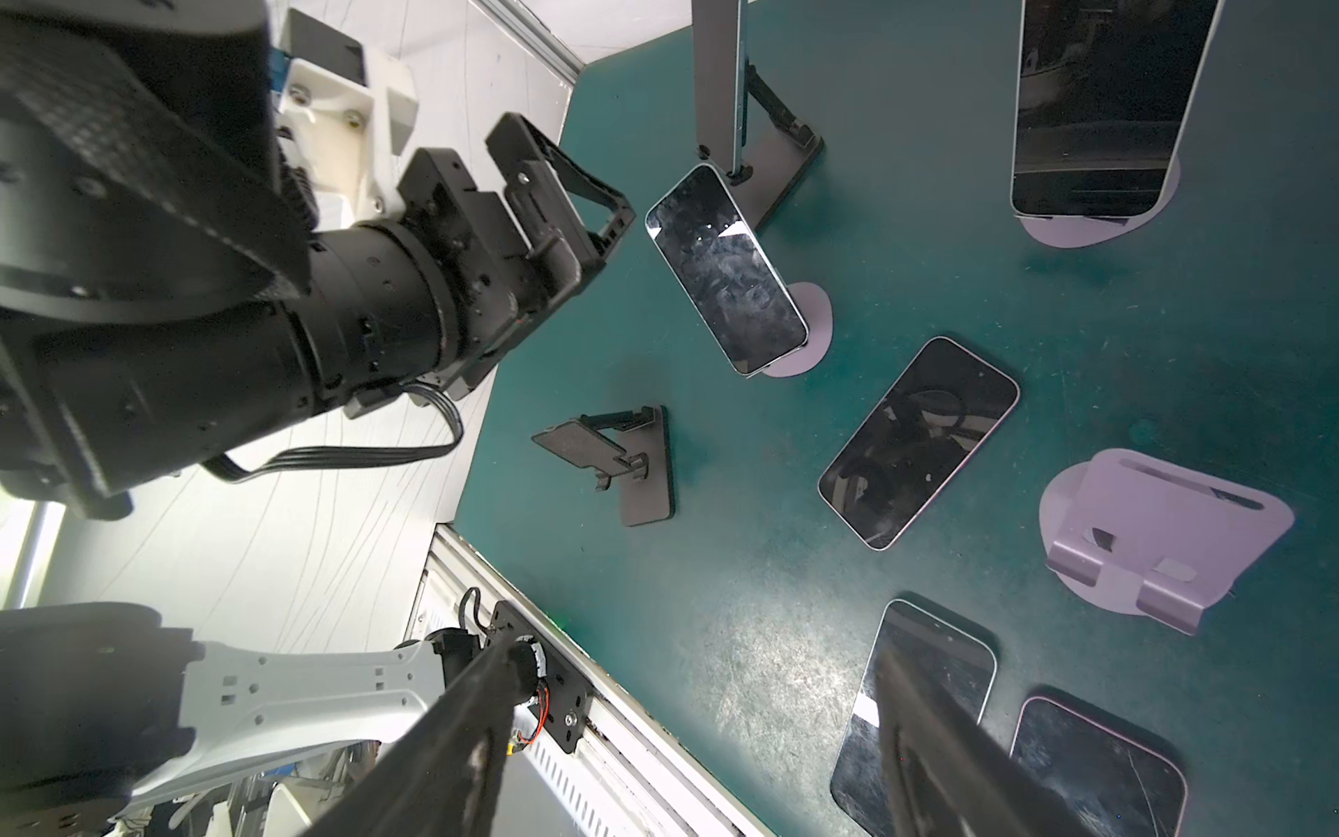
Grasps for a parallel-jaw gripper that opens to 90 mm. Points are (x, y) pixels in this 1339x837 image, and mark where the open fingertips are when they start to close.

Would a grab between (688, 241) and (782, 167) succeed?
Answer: No

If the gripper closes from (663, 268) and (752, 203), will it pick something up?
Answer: Yes

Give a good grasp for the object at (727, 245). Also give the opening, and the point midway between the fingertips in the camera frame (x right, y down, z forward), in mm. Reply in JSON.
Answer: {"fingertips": [[681, 296], [776, 248]], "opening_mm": 89, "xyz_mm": [26, -95, 372]}

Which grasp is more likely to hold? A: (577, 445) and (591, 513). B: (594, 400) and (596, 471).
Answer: B

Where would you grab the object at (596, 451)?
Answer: [[573, 412], [577, 472]]

